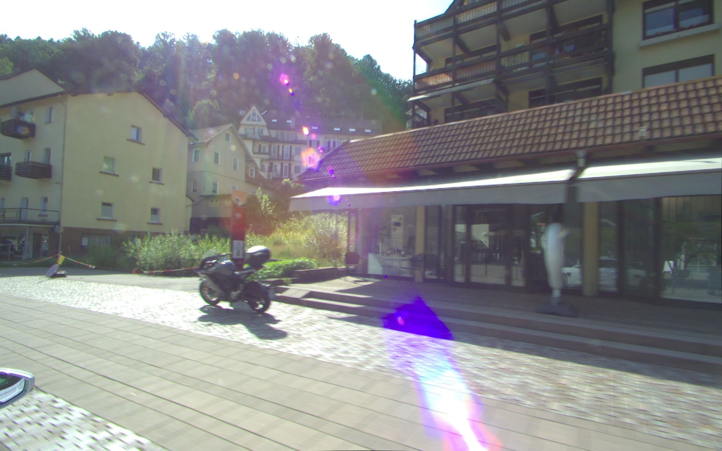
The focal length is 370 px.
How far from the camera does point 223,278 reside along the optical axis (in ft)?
24.7

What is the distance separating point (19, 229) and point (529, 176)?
38648 millimetres

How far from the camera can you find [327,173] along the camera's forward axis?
37.8 ft

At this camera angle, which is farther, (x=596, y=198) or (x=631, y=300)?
(x=631, y=300)

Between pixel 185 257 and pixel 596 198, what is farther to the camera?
pixel 185 257

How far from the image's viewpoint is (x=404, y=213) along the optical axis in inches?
511

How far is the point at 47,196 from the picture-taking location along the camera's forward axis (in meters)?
29.4

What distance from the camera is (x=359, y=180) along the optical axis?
1240cm

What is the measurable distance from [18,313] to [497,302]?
9.62 meters

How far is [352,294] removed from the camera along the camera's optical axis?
26.6ft

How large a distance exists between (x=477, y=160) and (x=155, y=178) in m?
36.8

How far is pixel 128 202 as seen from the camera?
3252 cm

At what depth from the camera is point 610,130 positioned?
293 inches

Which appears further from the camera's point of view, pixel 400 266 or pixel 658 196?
pixel 400 266

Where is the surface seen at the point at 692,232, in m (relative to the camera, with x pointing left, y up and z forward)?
(-6.56, -0.01, 7.31)

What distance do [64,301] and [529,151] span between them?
1111cm

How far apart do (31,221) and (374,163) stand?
2857cm

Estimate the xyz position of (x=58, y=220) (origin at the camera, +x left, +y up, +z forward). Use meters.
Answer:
(23.10, 0.91, 28.15)

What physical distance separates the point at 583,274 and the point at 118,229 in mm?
34782

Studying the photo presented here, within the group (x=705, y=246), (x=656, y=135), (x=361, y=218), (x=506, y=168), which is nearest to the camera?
(x=656, y=135)

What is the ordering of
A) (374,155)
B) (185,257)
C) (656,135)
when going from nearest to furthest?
(656,135), (374,155), (185,257)

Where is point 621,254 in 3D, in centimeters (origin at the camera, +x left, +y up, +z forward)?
(-575, -48, 816)

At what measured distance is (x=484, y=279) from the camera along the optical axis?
13.6 m
